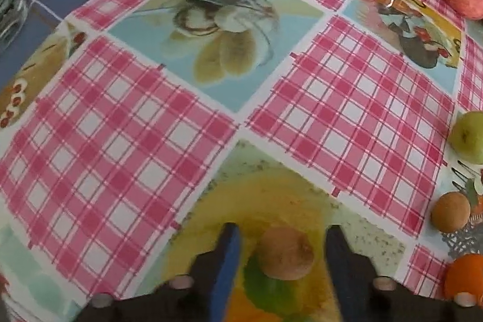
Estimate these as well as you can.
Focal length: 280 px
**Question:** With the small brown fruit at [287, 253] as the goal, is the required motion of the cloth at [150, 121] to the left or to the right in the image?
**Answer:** Right

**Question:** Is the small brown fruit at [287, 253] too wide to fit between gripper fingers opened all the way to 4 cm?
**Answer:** No

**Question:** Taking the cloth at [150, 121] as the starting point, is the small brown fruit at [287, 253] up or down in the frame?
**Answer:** Down

